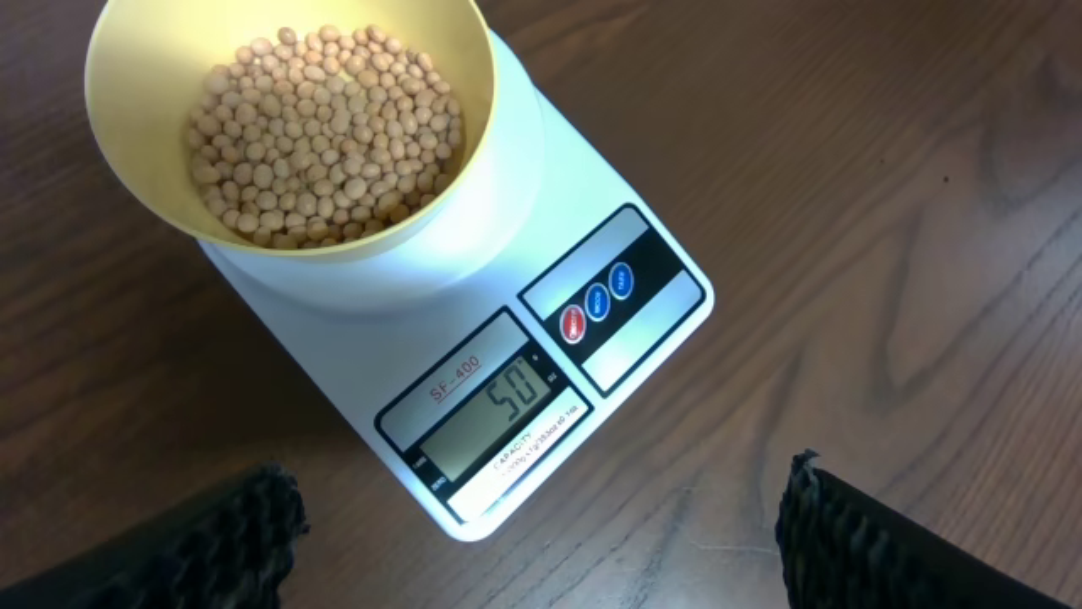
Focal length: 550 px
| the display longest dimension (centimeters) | 5 |
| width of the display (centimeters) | 2 |
